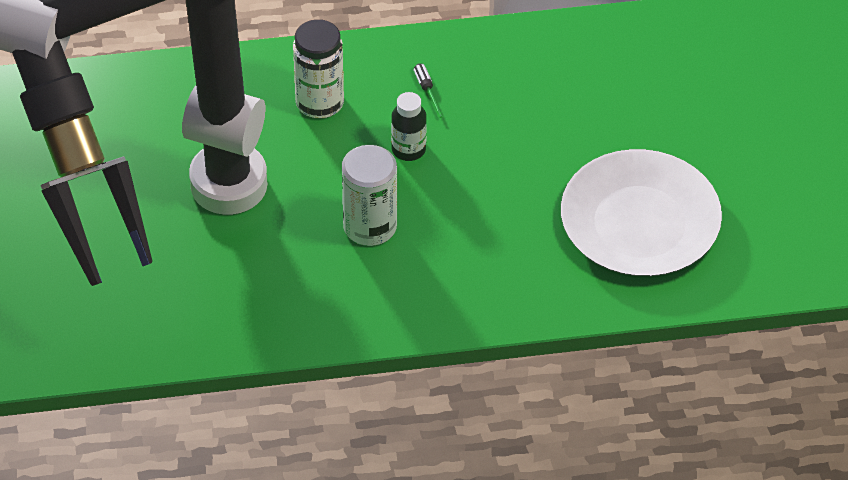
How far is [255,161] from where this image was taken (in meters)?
3.418

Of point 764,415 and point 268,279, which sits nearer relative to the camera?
point 268,279

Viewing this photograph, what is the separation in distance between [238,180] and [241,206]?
0.033 meters

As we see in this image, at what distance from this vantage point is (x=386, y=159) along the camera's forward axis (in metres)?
3.309

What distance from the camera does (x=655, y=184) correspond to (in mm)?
3437

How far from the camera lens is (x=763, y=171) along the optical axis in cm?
345.9

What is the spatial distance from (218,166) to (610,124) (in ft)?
1.675

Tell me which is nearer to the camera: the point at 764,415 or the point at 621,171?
the point at 621,171

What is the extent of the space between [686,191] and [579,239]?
16.0 centimetres

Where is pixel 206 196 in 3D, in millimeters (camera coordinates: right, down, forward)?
(-267, -53, 3389)

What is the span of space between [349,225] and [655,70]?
0.481m

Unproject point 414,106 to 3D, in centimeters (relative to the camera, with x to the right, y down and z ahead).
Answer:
(-1.2, -16.5, 340.3)

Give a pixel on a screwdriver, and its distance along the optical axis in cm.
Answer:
(425,82), 352.6 cm

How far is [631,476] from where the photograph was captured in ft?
13.552

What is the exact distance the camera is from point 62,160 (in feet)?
10.187

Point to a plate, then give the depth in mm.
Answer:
(641, 212), 3413 mm

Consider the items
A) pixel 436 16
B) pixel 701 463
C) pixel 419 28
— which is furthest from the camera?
pixel 436 16

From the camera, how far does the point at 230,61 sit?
3.212 metres

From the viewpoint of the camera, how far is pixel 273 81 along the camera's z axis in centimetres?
354.5
